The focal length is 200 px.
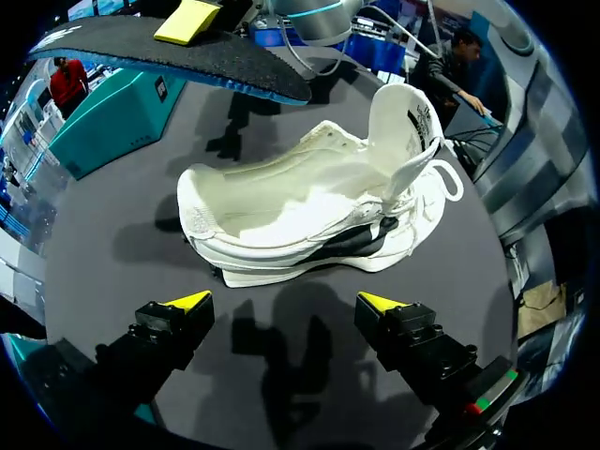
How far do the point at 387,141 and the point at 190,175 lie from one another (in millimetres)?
141

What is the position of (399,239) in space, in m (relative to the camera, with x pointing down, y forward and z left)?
(0.015, 0.178, -0.106)

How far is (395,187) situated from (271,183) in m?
0.101

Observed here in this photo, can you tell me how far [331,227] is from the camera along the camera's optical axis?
120mm

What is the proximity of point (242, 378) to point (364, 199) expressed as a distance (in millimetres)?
198

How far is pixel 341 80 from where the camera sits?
0.428 meters

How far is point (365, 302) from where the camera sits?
9.5cm

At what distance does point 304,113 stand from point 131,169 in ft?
1.123

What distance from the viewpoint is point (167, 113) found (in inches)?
12.67

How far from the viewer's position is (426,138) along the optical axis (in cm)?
8.6

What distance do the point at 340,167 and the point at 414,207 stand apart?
81mm

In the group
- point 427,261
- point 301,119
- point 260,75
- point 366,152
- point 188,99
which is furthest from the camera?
point 188,99

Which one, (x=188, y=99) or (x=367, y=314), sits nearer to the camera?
(x=367, y=314)

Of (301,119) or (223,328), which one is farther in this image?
(301,119)

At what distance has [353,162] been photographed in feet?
0.558

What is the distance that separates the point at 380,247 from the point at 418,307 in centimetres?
10.7

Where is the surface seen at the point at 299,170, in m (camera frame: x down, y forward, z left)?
(-0.047, 0.168, -0.005)

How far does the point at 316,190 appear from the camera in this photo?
0.202 m

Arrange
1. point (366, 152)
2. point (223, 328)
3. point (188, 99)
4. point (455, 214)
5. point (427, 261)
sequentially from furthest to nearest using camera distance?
point (188, 99), point (455, 214), point (427, 261), point (223, 328), point (366, 152)

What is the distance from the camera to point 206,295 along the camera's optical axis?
0.306ft

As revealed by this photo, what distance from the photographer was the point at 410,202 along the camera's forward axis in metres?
0.136

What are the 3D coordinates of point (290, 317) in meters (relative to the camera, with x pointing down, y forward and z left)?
(0.093, 0.185, 0.003)

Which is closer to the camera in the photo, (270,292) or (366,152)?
(366,152)
